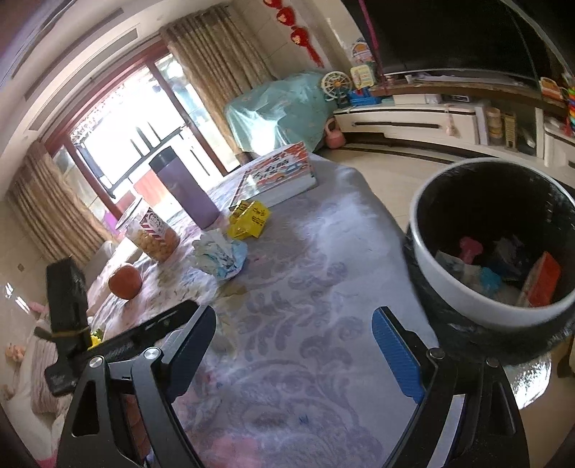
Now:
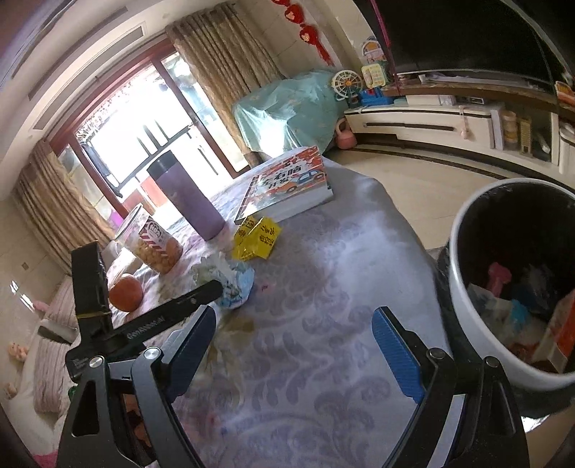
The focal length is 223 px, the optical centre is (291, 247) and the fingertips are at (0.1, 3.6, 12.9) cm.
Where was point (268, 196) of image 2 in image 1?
[259, 185]
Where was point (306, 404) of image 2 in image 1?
[292, 349]
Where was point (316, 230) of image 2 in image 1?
[301, 212]
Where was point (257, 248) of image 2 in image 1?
[249, 227]
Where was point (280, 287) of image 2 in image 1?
[269, 258]
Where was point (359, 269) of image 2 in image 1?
[335, 236]
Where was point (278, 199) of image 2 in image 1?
[268, 187]
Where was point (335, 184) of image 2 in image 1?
[319, 174]
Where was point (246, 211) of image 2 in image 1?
[239, 199]
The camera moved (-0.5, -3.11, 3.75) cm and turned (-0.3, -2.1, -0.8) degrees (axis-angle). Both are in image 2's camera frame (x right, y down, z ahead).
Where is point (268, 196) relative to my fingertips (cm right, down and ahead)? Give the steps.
In image 1: (259, 185)
Lens distortion: too large to triangulate
Depth by eye ≈ 35.0 cm
Right of the camera ≈ -3.7 cm
Down from the camera ≈ -8.3 cm
Offset = (right, down, depth) - fingertips = (-3.7, -8.3, 35.0) - (0.1, 3.6, 12.9) = (-3.8, -11.9, 22.1) cm
Would closing now pinch that exact spot? no
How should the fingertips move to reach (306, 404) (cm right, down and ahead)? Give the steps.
In image 1: (292, 349)
Lens distortion: too large to triangulate
Depth by eye ≈ 13.1 cm
Right of the camera ≈ 1.1 cm
Down from the camera ≈ 11.3 cm
Offset = (right, down, depth) - fingertips = (1.1, 11.3, 13.1) - (0.1, 3.6, 12.9) = (1.0, 7.7, 0.2) cm
Would closing now pinch that exact spot? no
